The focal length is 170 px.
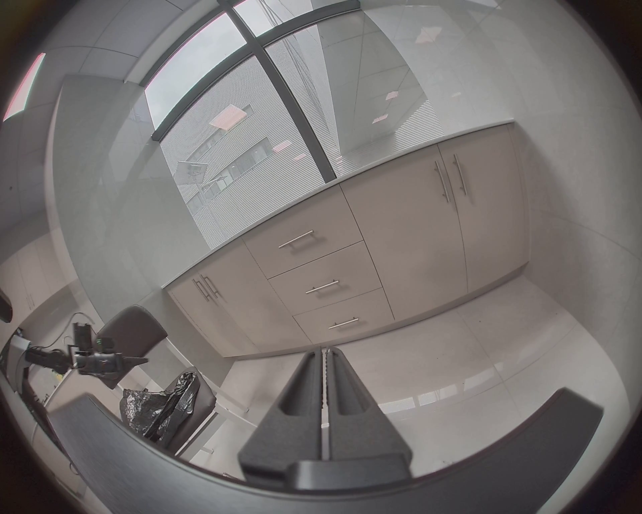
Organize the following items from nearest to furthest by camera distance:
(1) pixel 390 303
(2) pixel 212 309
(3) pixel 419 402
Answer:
(3) pixel 419 402 → (1) pixel 390 303 → (2) pixel 212 309

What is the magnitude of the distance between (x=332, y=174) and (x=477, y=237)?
794mm

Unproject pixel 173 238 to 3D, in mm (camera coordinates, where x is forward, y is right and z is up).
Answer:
(1069, -1127, 146)

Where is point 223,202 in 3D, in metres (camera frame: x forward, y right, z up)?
(1.204, -0.757, 0.429)

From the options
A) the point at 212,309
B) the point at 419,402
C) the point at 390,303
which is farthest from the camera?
the point at 212,309

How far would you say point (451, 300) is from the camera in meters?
0.679

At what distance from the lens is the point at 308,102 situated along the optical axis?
816 millimetres

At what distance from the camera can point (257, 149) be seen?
3.323 ft

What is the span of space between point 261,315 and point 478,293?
114.9cm

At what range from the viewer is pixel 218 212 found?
1243mm

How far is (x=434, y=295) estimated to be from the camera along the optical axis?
0.677 m

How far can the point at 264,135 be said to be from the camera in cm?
95.4

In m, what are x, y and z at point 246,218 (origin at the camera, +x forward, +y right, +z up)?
(1.233, -0.560, 0.302)

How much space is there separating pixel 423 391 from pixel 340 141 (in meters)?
1.291

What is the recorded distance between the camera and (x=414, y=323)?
2.690 feet

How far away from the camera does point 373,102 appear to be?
77.5 cm

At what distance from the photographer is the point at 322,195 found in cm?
58.1

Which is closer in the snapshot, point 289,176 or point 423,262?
point 423,262

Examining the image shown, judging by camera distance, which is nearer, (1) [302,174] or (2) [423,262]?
(2) [423,262]

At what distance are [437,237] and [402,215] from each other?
0.566 feet

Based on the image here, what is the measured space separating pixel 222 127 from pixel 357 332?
1.568 m

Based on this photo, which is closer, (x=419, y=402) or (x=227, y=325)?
(x=419, y=402)

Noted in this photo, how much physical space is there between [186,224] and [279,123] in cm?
107.9
